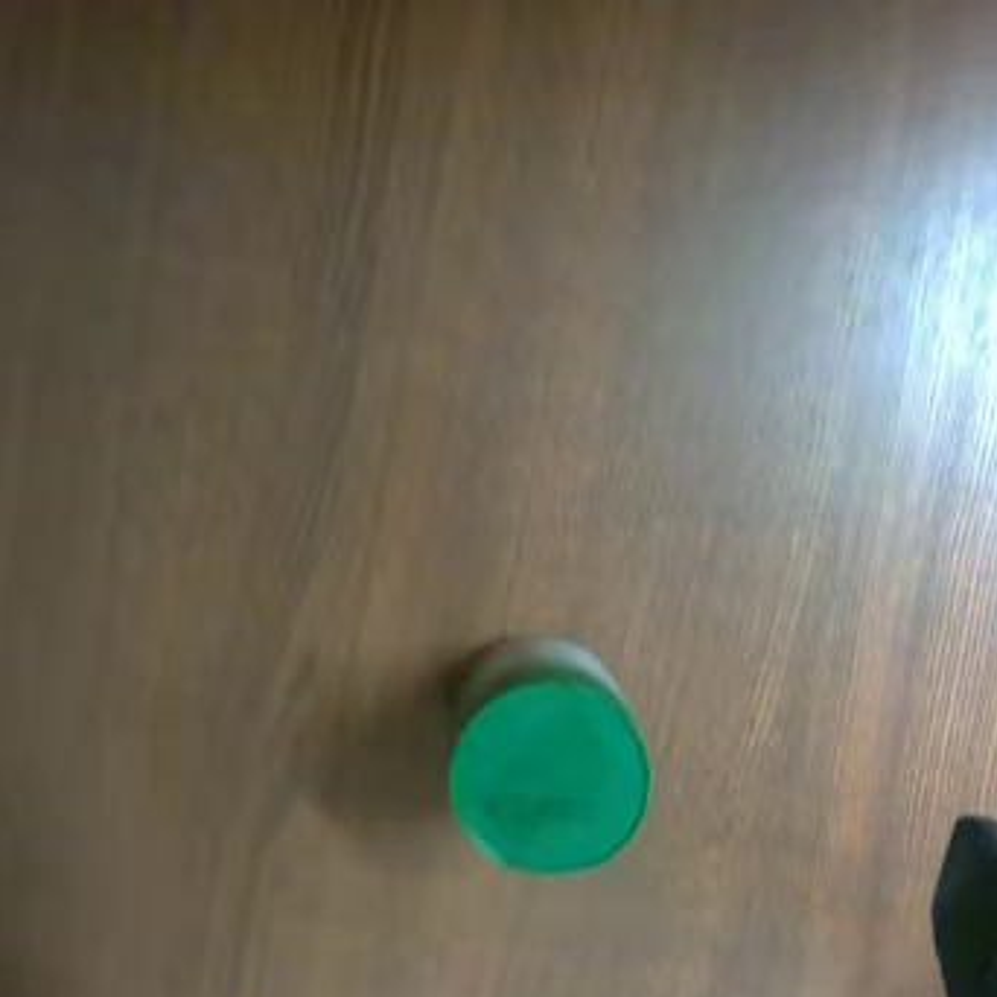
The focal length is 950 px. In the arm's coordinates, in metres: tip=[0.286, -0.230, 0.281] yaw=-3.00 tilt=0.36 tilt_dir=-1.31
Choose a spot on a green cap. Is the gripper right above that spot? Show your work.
Green cap: at (549, 773)
Going straight down, the gripper lands at: (487, 559)
Gap right in the picture ≈ 0.022 m
Gap up in the picture ≈ -0.062 m
Picture right, in the arm's axes = (cos(yaw), sin(yaw)) = (cos(-3.00), sin(-3.00)) = (-0.990, -0.141)
Picture up, in the arm's axes = (-sin(yaw), cos(yaw)) = (0.141, -0.990)
Move = gap right * picture right + gap up * picture up = 0.022 * (-0.990, -0.141) + (-0.062) * (0.141, -0.990) = (-0.031, 0.058) m
New position = tip + move = (0.286, -0.230) + (-0.031, 0.058) = (0.255, -0.172) m
Length of the move = sqrt((-0.031)^2 + 0.058^2) = 0.066 m
Lined up (within 0.02 m)? 0.066 >= 0.02, so no
